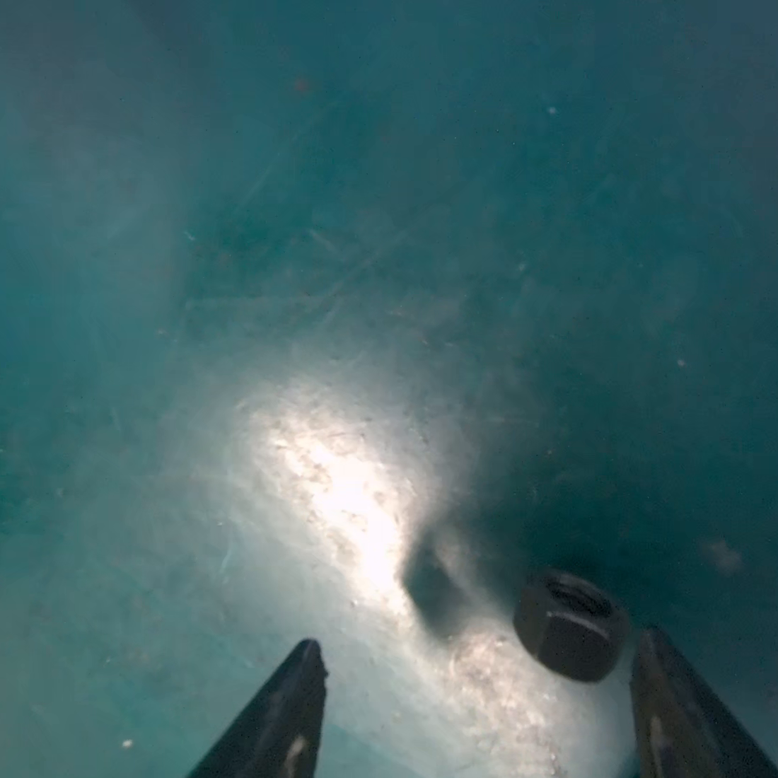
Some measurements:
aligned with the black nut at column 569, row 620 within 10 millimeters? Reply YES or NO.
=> NO
